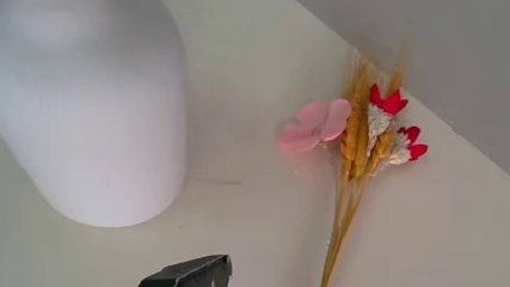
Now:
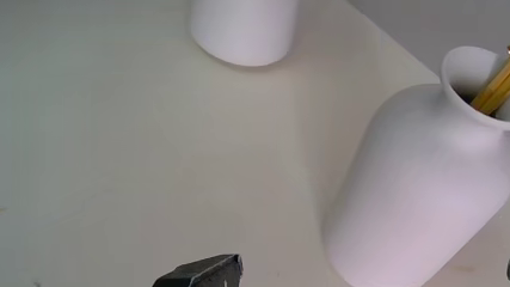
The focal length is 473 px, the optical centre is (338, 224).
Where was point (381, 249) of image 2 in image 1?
[61, 176]
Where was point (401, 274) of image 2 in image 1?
[113, 201]
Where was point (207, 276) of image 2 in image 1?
on the gripper
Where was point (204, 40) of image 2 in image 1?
out of view
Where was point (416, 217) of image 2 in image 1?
[56, 136]
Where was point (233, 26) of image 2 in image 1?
out of view
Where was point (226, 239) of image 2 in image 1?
out of view
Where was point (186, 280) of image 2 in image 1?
on the gripper
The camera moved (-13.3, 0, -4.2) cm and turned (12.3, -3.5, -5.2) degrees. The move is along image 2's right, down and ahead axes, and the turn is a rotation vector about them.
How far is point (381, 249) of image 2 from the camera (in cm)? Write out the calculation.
In image 1: (61, 176)
Lens distortion: small
Without the rotation = (61, 176) rotated by (-12.3, 3.5, 5.2) degrees = (100, 255)
Shift in x = 100 - 381 = -281 px
Pixels from centre = 100 - 338 = -238 px
Depth = (focal length * move right - pixels from centre * move ahead) / shift = (473 * (-13.3) - (-238) * (-4.2)) / (-281) = (-6290.9 - 999.6) / (-281) = -7290.5 / (-281) = 25.9 cm
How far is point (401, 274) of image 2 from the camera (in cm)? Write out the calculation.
In image 1: (113, 201)
Lens distortion: small
Without the rotation = (113, 201) rotated by (-12.3, 3.5, 5.2) degrees = (144, 284)
Shift in x = 144 - 401 = -257 px
Pixels from centre = 144 - 338 = -194 px
Depth = (focal length * move right - pixels from centre * move ahead) / shift = (473 * (-13.3) - (-194) * (-4.2)) / (-257) = (-6290.9 - 814.8) / (-257) = -7105.7 / (-257) = 27.6 cm
